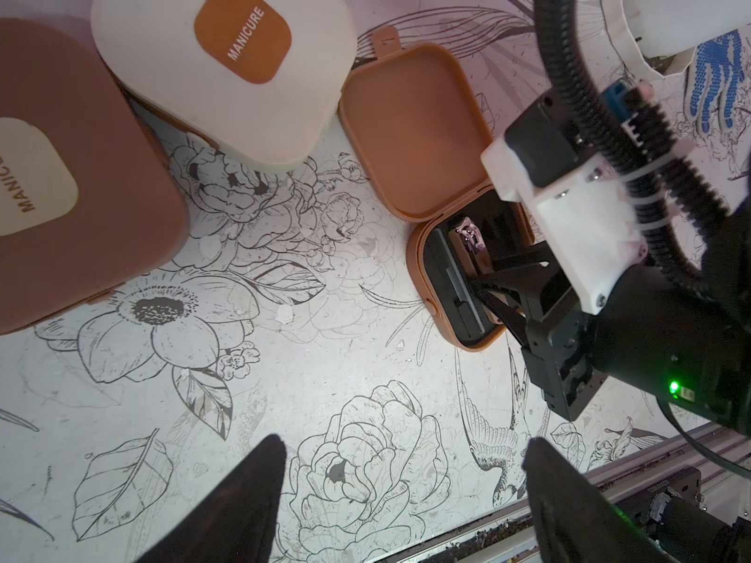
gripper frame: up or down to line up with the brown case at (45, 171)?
Up.
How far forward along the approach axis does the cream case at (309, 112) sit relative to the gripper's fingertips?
Approximately 14.4 centimetres.
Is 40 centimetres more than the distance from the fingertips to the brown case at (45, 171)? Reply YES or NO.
YES.
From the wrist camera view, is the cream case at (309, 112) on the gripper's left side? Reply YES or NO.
YES.
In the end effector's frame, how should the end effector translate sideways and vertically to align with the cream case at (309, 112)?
5.7 centimetres left / 8.5 centimetres up.
